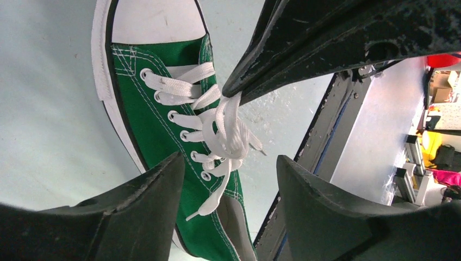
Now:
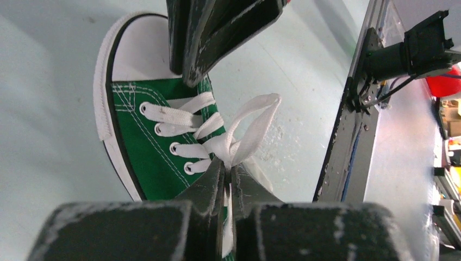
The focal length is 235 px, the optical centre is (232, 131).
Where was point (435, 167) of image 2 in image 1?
[409, 135]
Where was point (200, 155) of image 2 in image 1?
[195, 127]
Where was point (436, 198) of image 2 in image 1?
[402, 161]
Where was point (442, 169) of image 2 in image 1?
[415, 137]
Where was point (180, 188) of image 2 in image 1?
[174, 150]
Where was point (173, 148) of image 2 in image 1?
[171, 116]
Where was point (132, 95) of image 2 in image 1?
[133, 60]
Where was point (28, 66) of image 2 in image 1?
[18, 15]
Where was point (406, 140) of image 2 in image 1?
[391, 108]
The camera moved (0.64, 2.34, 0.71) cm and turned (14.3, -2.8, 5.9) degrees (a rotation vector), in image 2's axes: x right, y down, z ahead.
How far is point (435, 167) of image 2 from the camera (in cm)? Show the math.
Same point in image 1: (409, 135)
Lens distortion: small
With the camera's turn undone = (409, 135) rotated by (-14.3, 2.8, -5.9) degrees = (435, 176)
Disparity in y = 176 - 167 = 9 px, too small to triangulate
Depth ≈ 69.9 cm
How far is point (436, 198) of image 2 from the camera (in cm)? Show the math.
Same point in image 1: (402, 161)
Lens distortion: small
With the camera's turn undone = (402, 161) rotated by (-14.3, 2.8, -5.9) degrees = (436, 206)
Disparity in y = 206 - 198 = 8 px, too small to triangulate
Depth ≈ 68.1 cm
